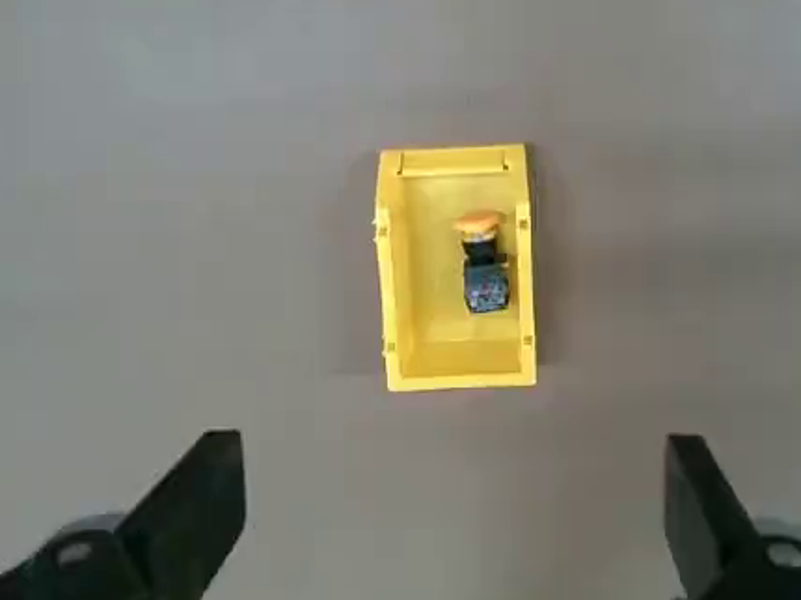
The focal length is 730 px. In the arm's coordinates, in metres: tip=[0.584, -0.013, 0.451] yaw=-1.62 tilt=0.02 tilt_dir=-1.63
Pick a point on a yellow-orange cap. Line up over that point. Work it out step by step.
Yellow-orange cap: at (477, 222)
Going straight down, the gripper lands at: (483, 204)
Offset right in the image ≈ -0.004 m
Offset up in the image ≈ -0.013 m
Image right, in the arm's axes = (cos(yaw), sin(yaw)) = (cos(-1.62), sin(-1.62)) = (-0.049, -0.999)
Image up, in the arm's axes = (-sin(yaw), cos(yaw)) = (0.999, -0.049)
Move = offset right × image right + offset up × image up = -0.004 × (-0.049, -0.999) + (-0.013) × (0.999, -0.049) = (-0.013, 0.005) m
New position = tip + move = (0.584, -0.013) + (-0.013, 0.005) = (0.571, -0.008) m
Distance to move = √((-0.013)² + 0.005²) = 0.014 m
Lined up already (within 0.02 m)? 0.014 < 0.02, so yes
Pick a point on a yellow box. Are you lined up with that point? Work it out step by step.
Yellow box: at (393, 286)
Going straight down, the gripper lands at: (483, 204)
Offset right in the image ≈ -0.066 m
Offset up in the image ≈ -0.055 m
Image right, in the arm's axes = (cos(yaw), sin(yaw)) = (cos(-1.62), sin(-1.62)) = (-0.049, -0.999)
Image up, in the arm's axes = (-sin(yaw), cos(yaw)) = (0.999, -0.049)
Move = offset right × image right + offset up × image up = -0.066 × (-0.049, -0.999) + (-0.055) × (0.999, -0.049) = (-0.052, 0.069) m
New position = tip + move = (0.584, -0.013) + (-0.052, 0.069) = (0.532, 0.056) m
Distance to move = √((-0.052)² + 0.069²) = 0.086 m
Lined up (within 0.02 m)? 0.086 ≥ 0.02, so no
